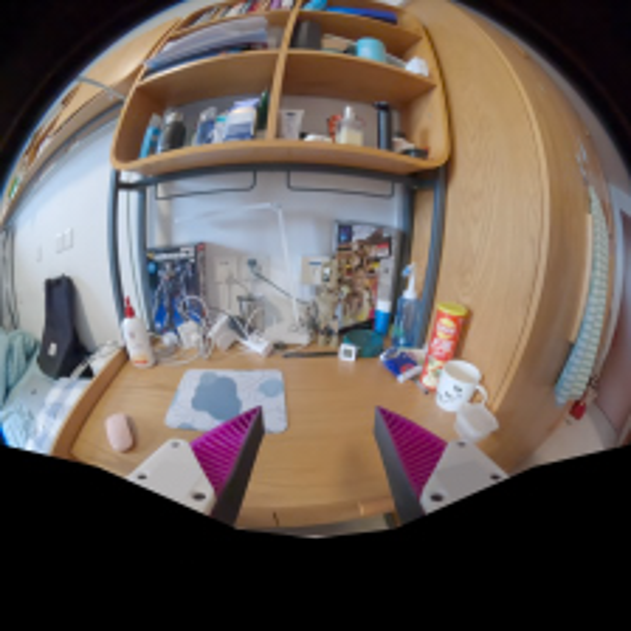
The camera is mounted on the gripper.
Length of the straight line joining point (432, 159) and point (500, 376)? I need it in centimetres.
50
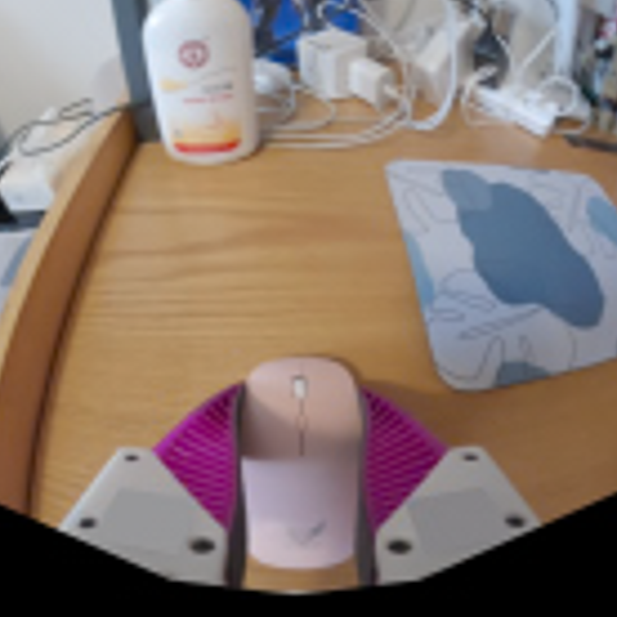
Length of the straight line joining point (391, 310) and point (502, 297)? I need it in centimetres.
8
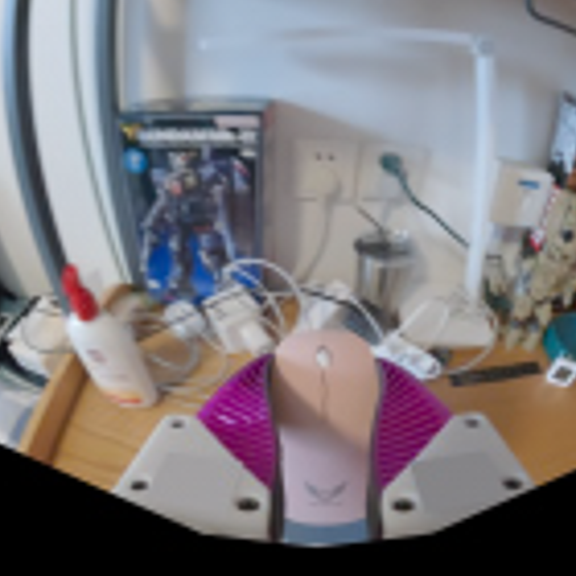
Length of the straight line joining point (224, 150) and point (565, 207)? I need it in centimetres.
43
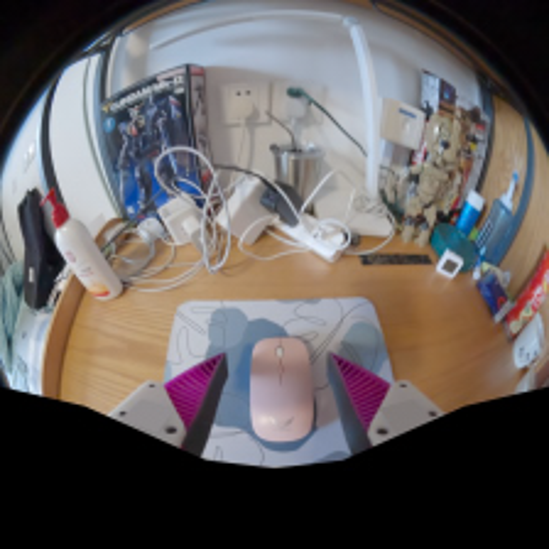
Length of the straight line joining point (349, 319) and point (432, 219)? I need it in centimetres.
27
